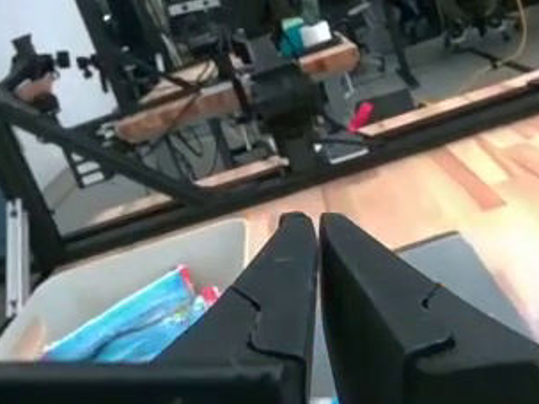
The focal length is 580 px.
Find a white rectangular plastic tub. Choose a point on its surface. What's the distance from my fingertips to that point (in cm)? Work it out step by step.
Where the fingertips would meet: at (327, 243), depth ≈ 10.9 cm
White rectangular plastic tub: at (71, 298), depth ≈ 50.8 cm
Ahead = object depth - fingertip depth = 50.8 - 10.9 = 39.9 cm
Right of the fingertips ≈ -18.6 cm
Down from the fingertips ≈ 11.7 cm
Straight-line distance = √(ahead² + right² + down²) = √(39.9² + (-18.6)² + 11.7²) = 45.6 cm
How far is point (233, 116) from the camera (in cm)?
178.2
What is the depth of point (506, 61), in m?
4.16
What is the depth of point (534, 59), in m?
4.01
